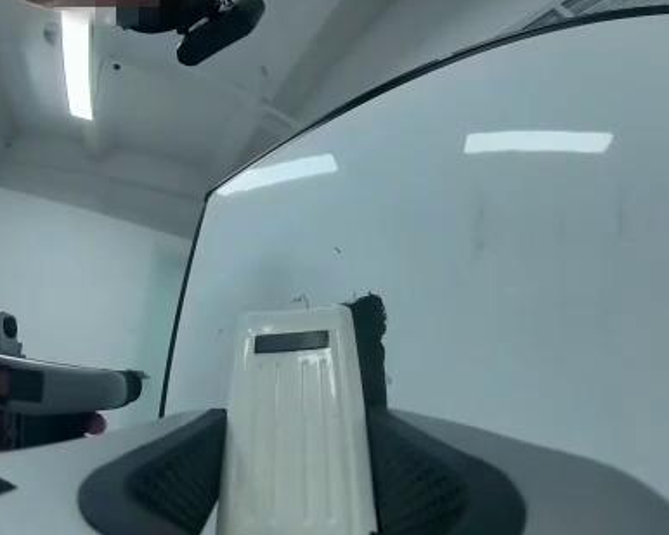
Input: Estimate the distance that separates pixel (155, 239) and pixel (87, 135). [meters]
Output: 1.439
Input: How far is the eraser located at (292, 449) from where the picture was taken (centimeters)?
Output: 7.5
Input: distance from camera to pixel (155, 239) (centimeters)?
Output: 229.3
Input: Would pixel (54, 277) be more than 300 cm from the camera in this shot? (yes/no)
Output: no
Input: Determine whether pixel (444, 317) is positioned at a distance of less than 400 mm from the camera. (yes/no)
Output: yes
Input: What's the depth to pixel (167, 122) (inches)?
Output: 82.4
